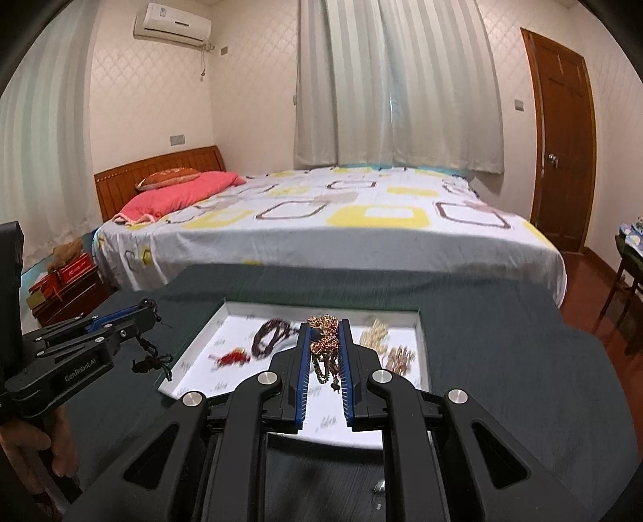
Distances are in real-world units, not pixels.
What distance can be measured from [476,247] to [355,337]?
1.152 ft

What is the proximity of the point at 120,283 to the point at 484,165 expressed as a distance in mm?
2488

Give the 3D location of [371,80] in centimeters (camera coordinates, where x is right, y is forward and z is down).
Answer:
(34.5, 140.7, -139.8)

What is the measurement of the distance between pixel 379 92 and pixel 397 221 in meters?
1.461

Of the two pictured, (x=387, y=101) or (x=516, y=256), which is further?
(x=387, y=101)

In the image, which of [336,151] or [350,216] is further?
[336,151]

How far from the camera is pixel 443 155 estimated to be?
1508 millimetres

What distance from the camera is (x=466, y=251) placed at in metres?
0.483

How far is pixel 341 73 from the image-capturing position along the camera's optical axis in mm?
1412

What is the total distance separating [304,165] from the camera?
190.3 cm

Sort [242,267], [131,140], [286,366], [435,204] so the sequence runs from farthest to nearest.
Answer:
1. [131,140]
2. [435,204]
3. [242,267]
4. [286,366]

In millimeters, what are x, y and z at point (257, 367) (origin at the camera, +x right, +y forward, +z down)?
(-93, 313, 135)

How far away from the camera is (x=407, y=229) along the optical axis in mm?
520

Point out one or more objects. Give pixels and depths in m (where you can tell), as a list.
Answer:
- tray (200, 349): 0.339 m
- red knot (230, 356): 0.328 m
- gold chain necklace (325, 341)
- dark bead string (271, 333)

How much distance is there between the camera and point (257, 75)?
64.71 inches

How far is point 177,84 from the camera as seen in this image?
1410 millimetres

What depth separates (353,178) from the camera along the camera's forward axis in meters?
1.342

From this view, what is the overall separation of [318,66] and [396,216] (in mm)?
1688
